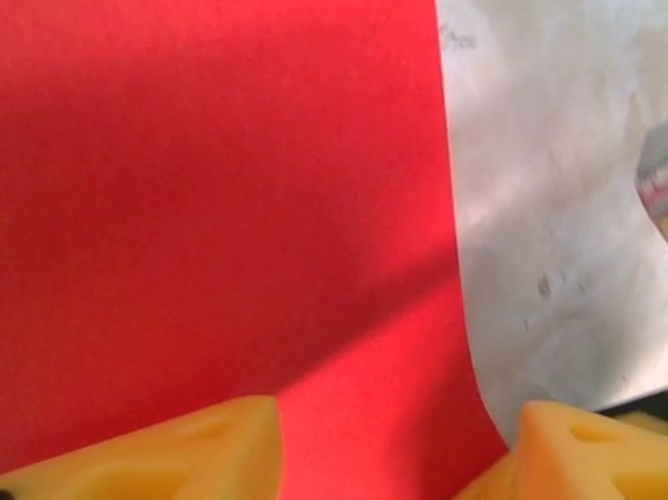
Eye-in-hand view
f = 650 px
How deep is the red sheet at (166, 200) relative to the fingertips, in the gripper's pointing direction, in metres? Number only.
0.027

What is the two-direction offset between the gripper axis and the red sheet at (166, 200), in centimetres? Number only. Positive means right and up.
(-3.9, 2.3)

